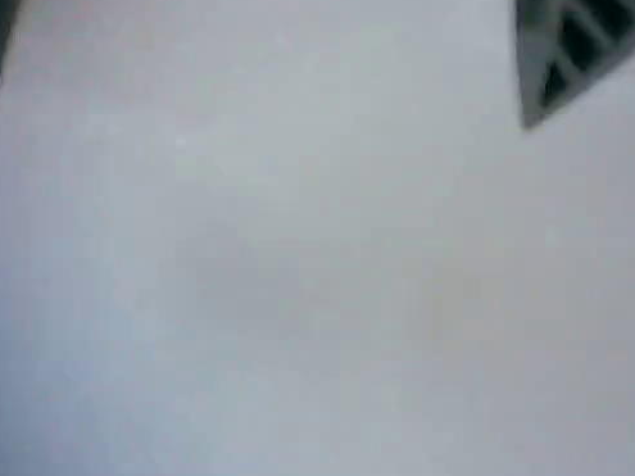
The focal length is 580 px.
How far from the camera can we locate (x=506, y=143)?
146 millimetres

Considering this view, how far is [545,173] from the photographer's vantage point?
0.485 ft

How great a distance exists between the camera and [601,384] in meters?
0.16

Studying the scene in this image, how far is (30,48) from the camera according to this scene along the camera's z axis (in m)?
0.14

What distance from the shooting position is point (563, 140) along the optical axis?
0.15m

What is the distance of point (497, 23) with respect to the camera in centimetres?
14.0

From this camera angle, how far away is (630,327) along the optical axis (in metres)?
0.16

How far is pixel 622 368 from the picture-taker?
0.525 feet

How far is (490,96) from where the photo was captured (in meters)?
0.14
